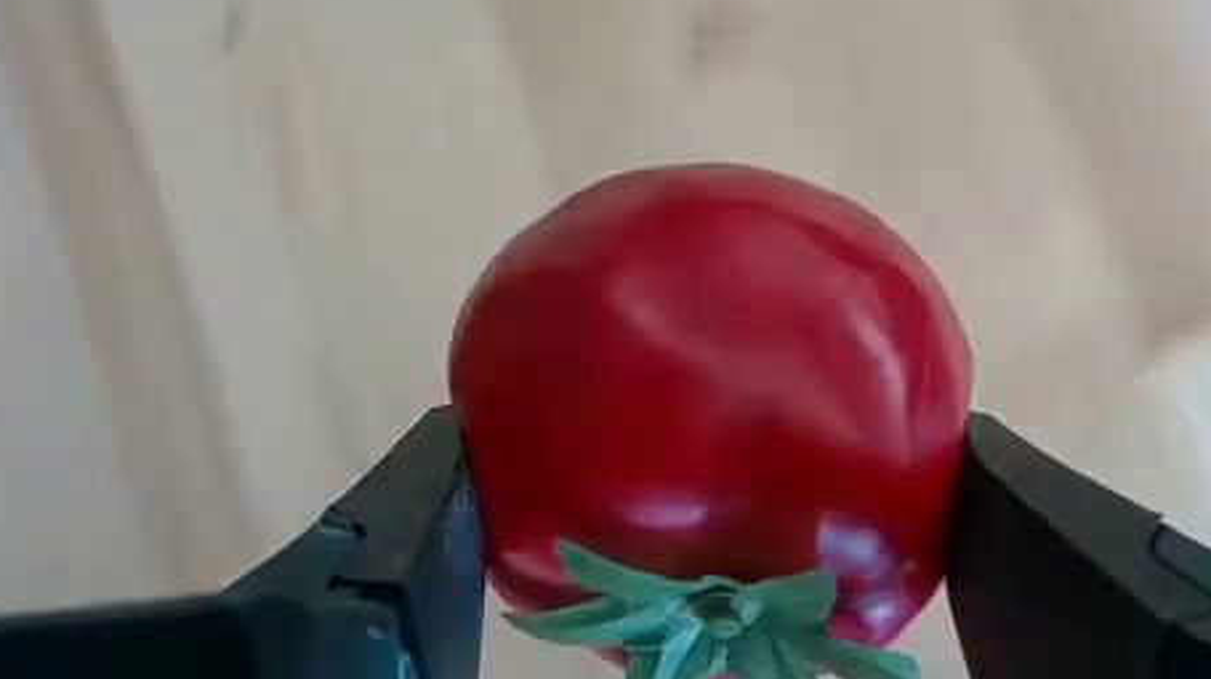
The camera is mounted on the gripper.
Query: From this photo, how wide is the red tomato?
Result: That'd be about 2.1 inches.
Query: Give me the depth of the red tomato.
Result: Approximately 3.3 inches.
